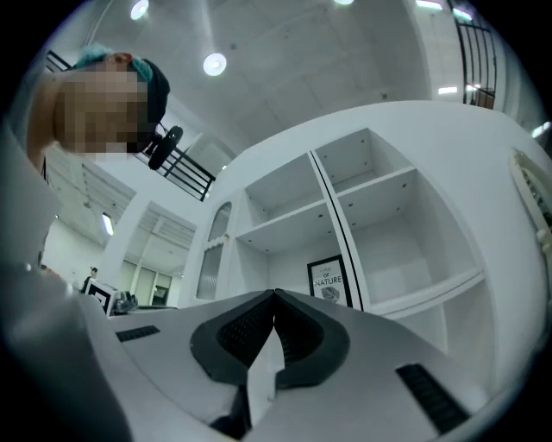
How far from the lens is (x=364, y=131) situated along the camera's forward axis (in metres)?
0.41

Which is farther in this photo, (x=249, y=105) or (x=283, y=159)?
(x=249, y=105)

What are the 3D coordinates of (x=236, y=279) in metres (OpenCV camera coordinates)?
(-0.155, 0.214, 0.485)

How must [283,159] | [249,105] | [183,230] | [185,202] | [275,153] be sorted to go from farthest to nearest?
[249,105] > [183,230] > [185,202] > [275,153] > [283,159]

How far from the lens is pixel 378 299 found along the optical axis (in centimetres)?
34.5

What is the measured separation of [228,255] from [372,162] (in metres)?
0.78

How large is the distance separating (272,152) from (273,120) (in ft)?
10.49

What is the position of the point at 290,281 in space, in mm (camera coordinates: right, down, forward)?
(66, 257, 564)

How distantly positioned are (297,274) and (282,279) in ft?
0.27

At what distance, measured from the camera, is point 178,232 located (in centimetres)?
223.1

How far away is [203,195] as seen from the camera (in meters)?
2.36

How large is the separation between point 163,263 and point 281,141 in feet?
17.14

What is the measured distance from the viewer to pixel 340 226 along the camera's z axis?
31.1 centimetres

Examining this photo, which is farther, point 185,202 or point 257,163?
point 185,202

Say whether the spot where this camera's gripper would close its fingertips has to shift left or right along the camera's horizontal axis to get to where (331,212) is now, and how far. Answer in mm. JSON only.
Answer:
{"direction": "right", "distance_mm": 160}

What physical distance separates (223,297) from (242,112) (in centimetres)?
461.7

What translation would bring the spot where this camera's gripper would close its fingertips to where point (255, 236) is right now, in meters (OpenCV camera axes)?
(-0.076, -0.005, 0.426)

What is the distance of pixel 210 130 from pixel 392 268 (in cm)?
410.0

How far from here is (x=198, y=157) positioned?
3.05m

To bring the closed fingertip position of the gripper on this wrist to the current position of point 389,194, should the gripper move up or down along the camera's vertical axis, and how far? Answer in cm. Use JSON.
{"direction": "up", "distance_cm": 14.8}

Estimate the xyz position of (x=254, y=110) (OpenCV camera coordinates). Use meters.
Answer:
(-0.644, -3.416, 3.093)

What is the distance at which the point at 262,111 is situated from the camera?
3.15 m

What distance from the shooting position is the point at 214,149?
124.63 inches

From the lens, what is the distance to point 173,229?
213.2 centimetres

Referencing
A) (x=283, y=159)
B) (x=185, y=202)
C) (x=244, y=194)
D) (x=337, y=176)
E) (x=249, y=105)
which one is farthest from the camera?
(x=249, y=105)

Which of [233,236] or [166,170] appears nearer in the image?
[233,236]

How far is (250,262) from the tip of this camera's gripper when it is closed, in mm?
496
